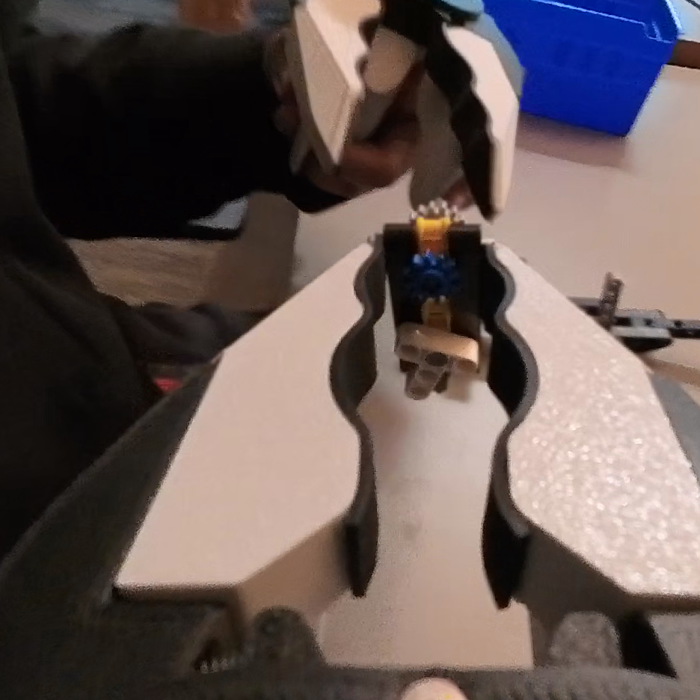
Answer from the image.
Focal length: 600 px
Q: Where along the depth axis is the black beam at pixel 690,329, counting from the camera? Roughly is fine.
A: roughly 0.30 meters
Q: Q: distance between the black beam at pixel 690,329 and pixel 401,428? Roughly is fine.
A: roughly 0.17 meters
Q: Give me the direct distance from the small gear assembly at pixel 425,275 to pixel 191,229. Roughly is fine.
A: roughly 0.33 meters
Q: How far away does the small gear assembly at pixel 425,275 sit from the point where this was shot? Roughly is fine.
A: roughly 0.14 meters
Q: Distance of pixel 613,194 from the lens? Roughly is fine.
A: roughly 0.45 meters
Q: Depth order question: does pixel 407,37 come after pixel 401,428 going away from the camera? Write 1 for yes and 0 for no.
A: 0
